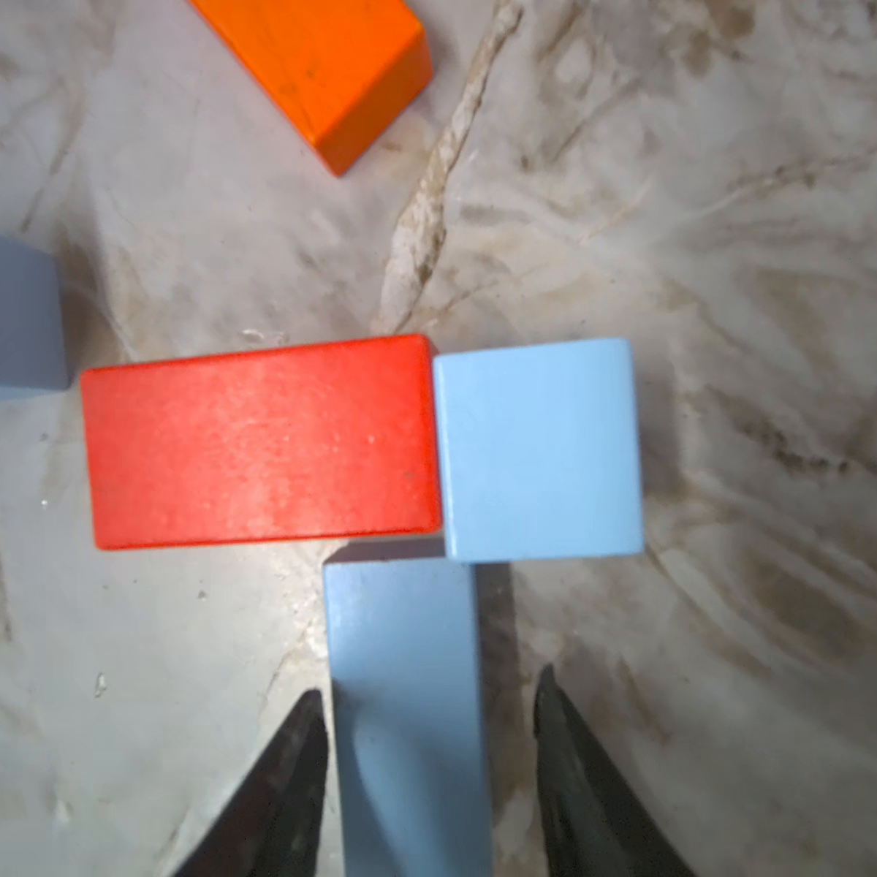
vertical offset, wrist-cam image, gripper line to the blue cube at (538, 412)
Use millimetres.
58mm up
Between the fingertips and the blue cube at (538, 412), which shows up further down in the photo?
the fingertips
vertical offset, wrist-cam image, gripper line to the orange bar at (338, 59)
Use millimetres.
105mm up
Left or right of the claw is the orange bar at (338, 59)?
left
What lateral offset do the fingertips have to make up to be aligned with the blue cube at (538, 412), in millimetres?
15mm right
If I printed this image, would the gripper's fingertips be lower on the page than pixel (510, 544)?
yes
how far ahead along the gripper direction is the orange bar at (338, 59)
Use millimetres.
47mm
